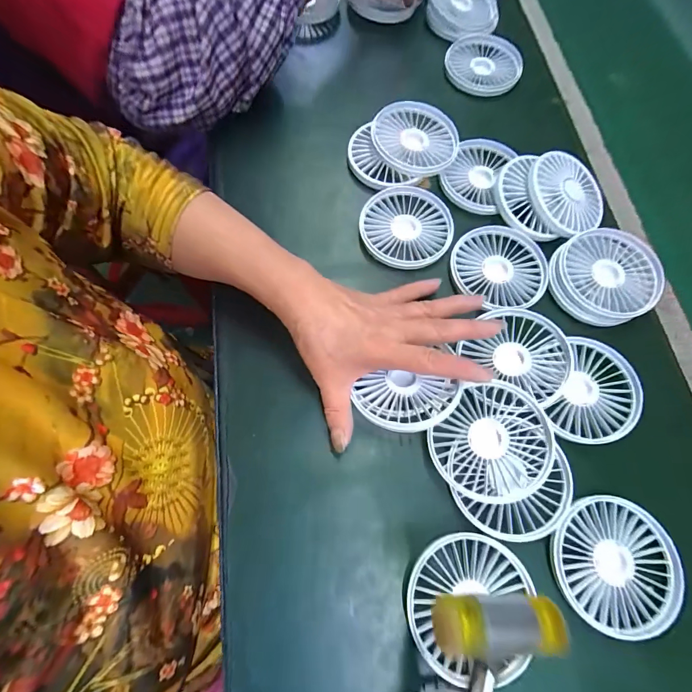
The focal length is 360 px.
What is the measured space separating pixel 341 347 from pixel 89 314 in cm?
15.3

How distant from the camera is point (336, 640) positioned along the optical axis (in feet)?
0.833

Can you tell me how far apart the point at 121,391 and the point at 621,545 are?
0.355 m

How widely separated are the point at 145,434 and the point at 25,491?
0.060 meters

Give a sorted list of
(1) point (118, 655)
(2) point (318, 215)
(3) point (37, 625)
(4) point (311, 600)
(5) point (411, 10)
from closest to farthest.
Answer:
(3) point (37, 625) < (1) point (118, 655) < (4) point (311, 600) < (2) point (318, 215) < (5) point (411, 10)

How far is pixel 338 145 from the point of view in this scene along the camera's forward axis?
39.3cm

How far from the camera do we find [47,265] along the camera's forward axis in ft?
0.616

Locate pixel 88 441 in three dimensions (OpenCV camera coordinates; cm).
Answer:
(-12.3, 4.6, 17.5)

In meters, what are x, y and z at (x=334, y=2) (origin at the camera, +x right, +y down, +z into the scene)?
(-0.015, -0.430, 0.457)

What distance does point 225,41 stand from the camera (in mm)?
322

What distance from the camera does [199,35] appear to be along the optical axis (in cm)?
30.4

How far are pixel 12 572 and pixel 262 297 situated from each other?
0.193 meters

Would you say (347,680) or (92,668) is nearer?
(92,668)

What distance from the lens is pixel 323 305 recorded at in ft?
0.870

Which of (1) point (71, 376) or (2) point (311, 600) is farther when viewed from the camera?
(2) point (311, 600)

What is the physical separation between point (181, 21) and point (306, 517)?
16.09 inches

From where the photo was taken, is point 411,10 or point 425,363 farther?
point 411,10

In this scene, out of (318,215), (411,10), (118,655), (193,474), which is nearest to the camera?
(118,655)

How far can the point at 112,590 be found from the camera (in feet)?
0.569

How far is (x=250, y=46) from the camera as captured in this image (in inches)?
12.89

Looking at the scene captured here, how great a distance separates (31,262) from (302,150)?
294 millimetres

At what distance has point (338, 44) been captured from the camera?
460mm

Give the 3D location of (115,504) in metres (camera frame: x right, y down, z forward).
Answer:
(-0.117, 0.081, 0.186)
